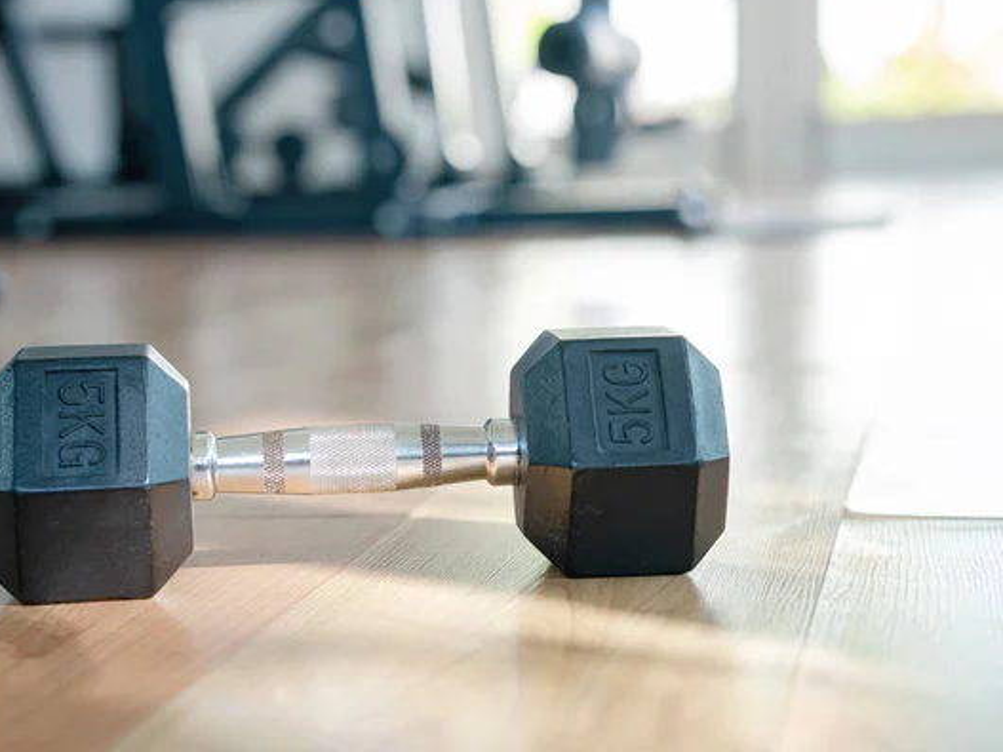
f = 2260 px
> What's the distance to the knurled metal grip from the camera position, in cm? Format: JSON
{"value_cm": 81.8}
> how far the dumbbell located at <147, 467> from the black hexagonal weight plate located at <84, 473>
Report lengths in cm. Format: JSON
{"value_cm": 2.1}
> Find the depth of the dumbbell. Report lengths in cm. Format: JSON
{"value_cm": 76.9}
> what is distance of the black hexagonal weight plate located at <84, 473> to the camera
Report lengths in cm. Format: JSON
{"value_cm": 76.6}
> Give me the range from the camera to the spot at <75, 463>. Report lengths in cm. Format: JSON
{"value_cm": 76.7}
